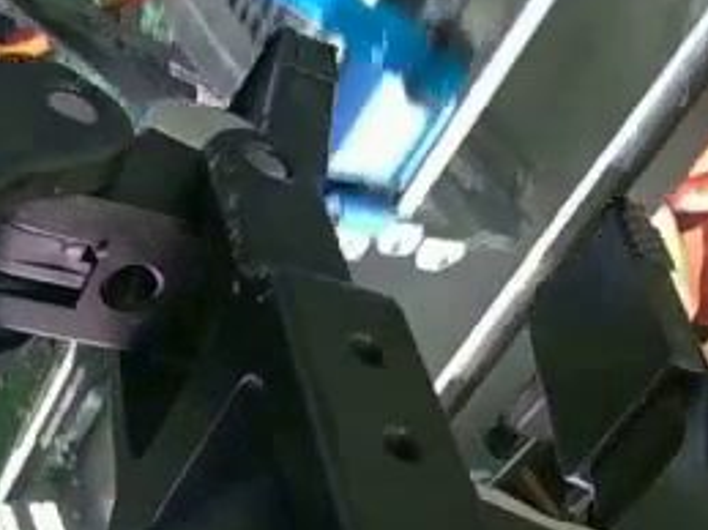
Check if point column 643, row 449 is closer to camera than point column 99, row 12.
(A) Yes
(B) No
A
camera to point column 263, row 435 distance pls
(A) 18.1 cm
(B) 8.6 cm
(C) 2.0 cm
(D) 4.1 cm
B
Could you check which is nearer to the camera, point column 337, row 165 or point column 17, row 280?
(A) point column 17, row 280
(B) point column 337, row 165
A
